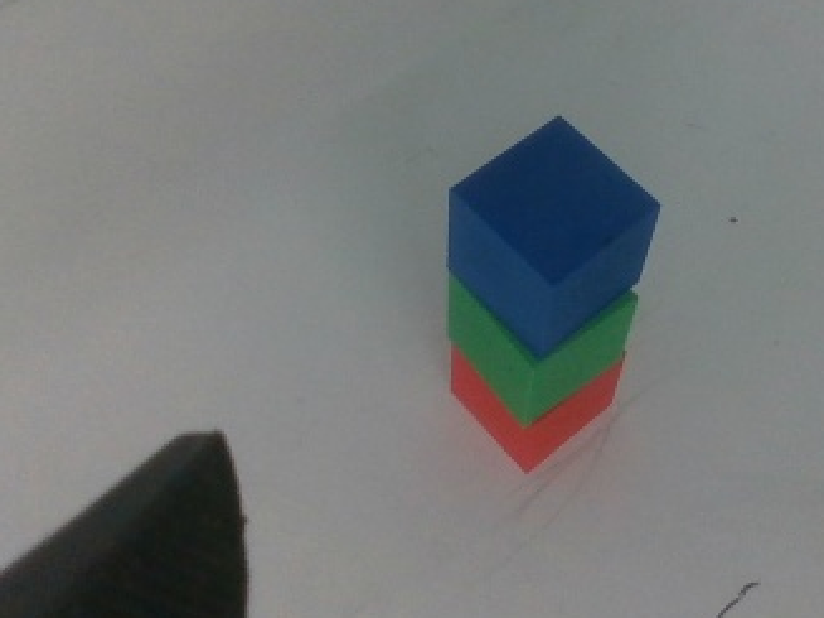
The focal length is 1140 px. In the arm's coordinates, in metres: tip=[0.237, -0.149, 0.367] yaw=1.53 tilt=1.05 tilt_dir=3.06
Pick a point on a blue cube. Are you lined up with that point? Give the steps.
Blue cube: at (550, 215)
Spot straight below the gripper: below the image
Error right in the image ≈ 0.004 m
Error up in the image ≈ 0.171 m
Image right, in the arm's axes = (cos(yaw), sin(yaw)) = (cos(1.53), sin(1.53)) = (0.041, 0.999)
Image up, in the arm's axes = (-sin(yaw), cos(yaw)) = (-0.999, 0.041)
Move = error right * image right + error up * image up = 0.004 * (0.041, 0.999) + 0.171 * (-0.999, 0.041) = (-0.171, 0.011) m
Goal = tip + move = (0.237, -0.149) + (-0.171, 0.011) = (0.066, -0.138) m
Distance to move = sqrt((-0.171)^2 + 0.011^2) = 0.171 m
Lined up (within 0.02 m)? 0.171 >= 0.02, so no
